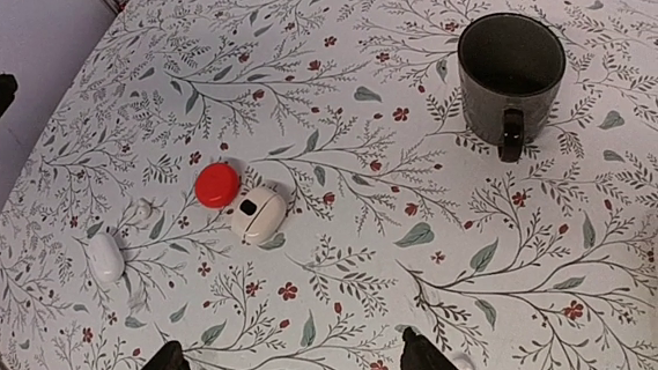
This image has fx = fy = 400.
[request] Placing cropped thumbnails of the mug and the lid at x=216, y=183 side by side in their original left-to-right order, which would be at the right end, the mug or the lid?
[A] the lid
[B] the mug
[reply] B
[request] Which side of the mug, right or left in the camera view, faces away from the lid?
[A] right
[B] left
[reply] A
